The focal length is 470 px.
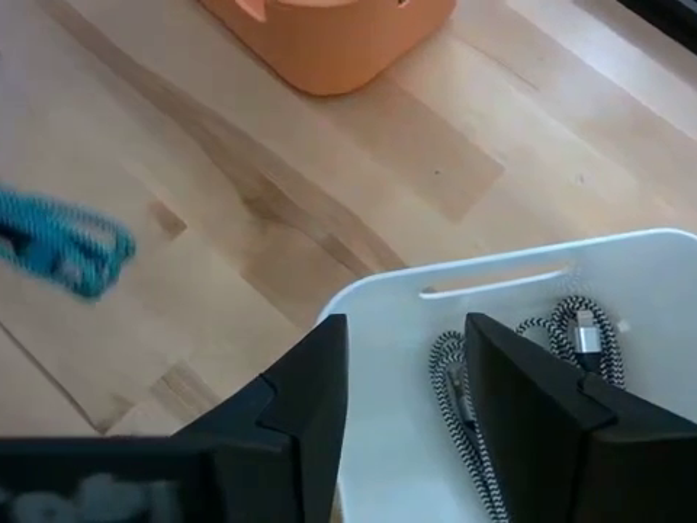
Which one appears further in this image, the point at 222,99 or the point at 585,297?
the point at 222,99

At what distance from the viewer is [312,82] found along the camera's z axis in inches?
9.20

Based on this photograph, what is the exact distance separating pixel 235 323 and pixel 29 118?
152mm

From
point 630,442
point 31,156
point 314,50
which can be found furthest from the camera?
point 31,156

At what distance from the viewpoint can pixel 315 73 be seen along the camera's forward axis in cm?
22.5

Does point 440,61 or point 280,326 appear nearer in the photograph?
point 280,326

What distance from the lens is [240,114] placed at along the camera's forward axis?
0.247 metres

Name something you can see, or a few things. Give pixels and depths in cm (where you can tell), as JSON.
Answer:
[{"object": "striped cable", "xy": [567, 343]}, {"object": "white tray", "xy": [693, 291], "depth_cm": 15.2}]

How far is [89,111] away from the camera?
24.6cm

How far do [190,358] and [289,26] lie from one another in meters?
0.145

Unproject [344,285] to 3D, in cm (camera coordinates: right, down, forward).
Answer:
(-0.1, 1.1, 22.2)

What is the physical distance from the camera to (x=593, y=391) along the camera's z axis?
2.73 inches

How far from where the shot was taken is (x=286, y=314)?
8.53 inches

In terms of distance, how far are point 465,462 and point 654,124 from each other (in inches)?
8.14

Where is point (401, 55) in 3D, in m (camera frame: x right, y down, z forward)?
(0.030, -0.114, 0.260)

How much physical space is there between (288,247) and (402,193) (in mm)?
63

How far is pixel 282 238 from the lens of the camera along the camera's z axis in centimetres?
22.7

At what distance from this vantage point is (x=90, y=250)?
0.538ft
